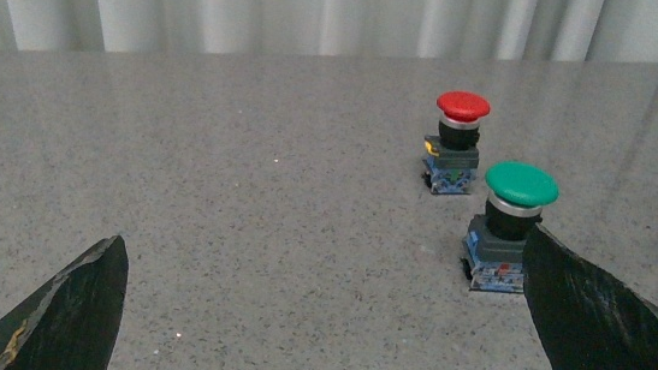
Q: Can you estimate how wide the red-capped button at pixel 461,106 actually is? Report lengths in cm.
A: ~3.7 centimetres
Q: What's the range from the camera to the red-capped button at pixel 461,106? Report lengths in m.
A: ~0.350 metres
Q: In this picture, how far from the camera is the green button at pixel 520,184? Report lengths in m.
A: ~0.263 metres
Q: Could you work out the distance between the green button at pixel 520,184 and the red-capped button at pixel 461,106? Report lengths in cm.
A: ~10.0 centimetres
